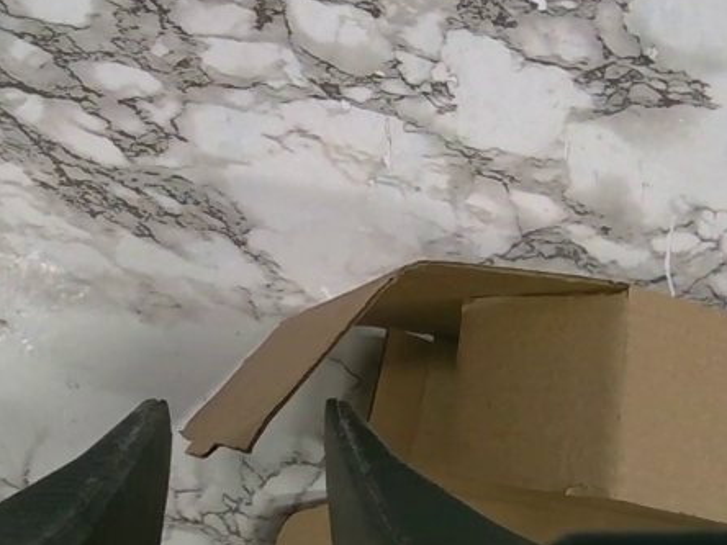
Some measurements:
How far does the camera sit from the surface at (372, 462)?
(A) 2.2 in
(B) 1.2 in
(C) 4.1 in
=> (C) 4.1 in
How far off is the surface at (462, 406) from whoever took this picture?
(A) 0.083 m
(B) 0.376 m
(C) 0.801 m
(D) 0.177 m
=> (D) 0.177 m
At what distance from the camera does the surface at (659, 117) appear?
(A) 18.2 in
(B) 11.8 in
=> (B) 11.8 in
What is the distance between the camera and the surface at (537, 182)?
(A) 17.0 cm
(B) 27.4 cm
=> (B) 27.4 cm
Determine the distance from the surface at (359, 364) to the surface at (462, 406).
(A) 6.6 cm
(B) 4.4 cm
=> (A) 6.6 cm
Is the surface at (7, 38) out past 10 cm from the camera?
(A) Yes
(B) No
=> (A) Yes
